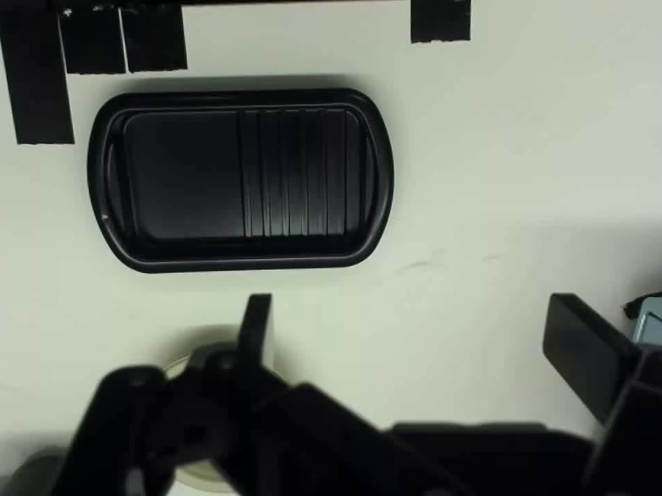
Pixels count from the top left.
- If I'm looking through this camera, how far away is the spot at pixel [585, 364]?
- 13.9 centimeters
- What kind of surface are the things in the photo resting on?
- They are on a plain, pale, whitish surface.
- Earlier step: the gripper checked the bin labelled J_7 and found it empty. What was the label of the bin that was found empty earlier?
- J_7
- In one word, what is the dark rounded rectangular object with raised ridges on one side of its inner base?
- Tray
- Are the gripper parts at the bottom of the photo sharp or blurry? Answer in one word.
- Blurry
